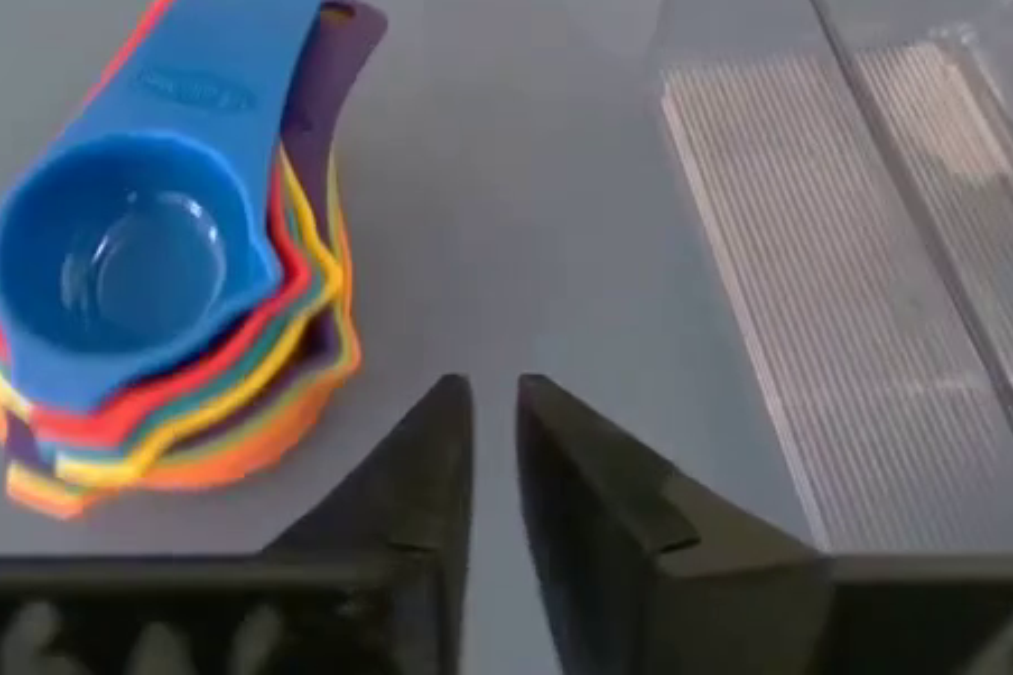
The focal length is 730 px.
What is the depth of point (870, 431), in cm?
22.0
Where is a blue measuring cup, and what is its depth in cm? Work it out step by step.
Position in the image: (133, 261)
Edge pixels: (14, 387), (300, 56)
Span in the image = sqrt((300 - 14)**2 + (387 - 56)**2) = 437 px
True span ~ 9.5 cm
Depth = focal length * true span / span in the image = 730 * 9.5 / 437 = 15.9 cm
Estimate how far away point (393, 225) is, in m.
0.237
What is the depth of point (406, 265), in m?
0.232
